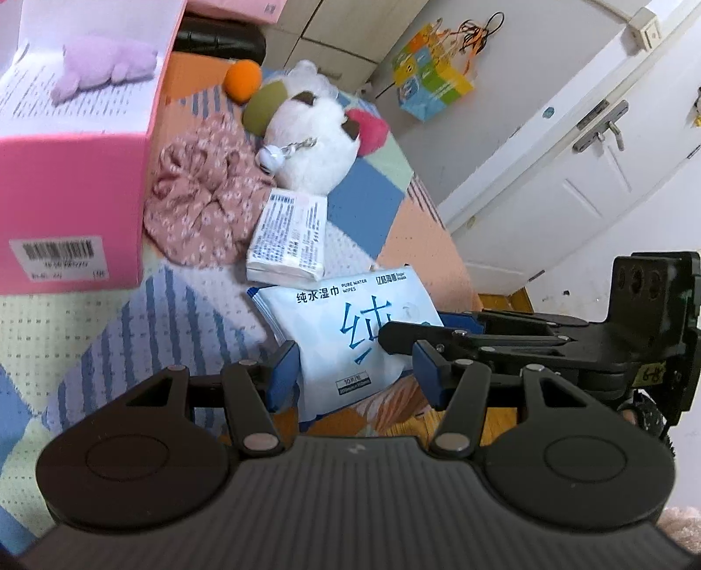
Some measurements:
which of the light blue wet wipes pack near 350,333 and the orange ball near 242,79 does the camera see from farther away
the orange ball

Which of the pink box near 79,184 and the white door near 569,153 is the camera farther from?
the white door

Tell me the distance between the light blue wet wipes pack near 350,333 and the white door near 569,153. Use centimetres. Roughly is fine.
approx. 88 cm

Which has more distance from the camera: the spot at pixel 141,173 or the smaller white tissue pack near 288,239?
the smaller white tissue pack near 288,239

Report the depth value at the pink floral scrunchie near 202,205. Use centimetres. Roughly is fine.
approx. 18 cm

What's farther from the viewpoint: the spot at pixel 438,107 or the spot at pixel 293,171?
the spot at pixel 438,107

